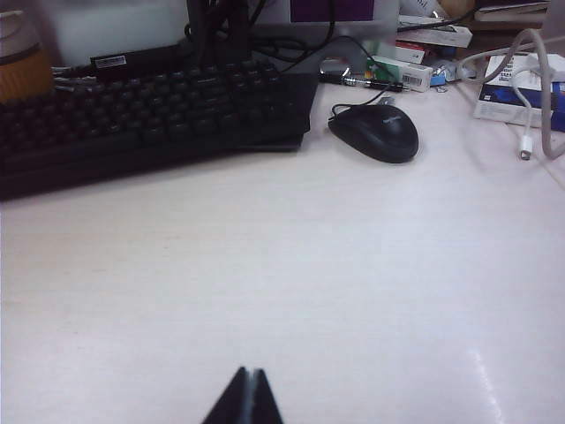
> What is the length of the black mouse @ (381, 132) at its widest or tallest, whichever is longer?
Approx. 8.7 centimetres
